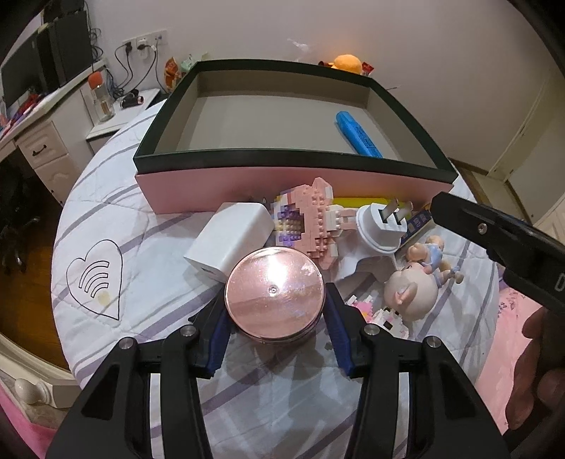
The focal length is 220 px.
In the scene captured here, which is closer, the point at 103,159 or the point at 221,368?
the point at 221,368

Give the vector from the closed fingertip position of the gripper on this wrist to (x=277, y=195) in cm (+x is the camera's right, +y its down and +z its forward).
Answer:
(0.0, -6.2, 3.1)

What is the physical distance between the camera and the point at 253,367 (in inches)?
4.49

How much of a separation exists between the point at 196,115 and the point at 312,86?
0.607ft

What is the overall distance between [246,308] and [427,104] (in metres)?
1.78

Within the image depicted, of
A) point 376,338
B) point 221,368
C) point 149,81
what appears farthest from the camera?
point 149,81

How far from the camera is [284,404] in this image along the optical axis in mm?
103

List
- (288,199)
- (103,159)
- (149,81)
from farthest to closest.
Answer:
(149,81) → (103,159) → (288,199)

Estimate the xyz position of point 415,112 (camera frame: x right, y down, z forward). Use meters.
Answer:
(1.000, -0.871, 1.168)

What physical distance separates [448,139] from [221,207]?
7.095 ft

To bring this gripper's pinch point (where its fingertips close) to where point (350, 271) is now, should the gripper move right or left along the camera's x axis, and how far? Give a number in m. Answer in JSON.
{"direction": "right", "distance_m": 0.046}

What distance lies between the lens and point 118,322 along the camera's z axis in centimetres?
11.2

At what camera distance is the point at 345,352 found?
0.07m

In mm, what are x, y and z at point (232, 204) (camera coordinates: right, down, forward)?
(-30, -19, 145)

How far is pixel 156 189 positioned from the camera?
0.459ft

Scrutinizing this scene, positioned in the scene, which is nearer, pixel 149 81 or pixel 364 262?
pixel 364 262

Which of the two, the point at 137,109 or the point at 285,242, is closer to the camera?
the point at 285,242

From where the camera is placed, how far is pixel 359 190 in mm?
165

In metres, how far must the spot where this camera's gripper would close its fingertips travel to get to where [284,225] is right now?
0.04

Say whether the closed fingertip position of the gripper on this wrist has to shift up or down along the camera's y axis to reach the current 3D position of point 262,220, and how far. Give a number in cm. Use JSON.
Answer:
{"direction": "up", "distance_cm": 4.3}

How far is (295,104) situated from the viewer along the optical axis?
274 mm

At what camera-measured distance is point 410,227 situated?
0.17 m

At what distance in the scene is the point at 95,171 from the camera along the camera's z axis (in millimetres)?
178

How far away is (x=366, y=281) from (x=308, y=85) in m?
0.30

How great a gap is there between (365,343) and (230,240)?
9.2 cm

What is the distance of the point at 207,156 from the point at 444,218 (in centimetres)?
14.5

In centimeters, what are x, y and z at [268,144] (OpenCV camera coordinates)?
(-1.0, -9.3, 21.7)
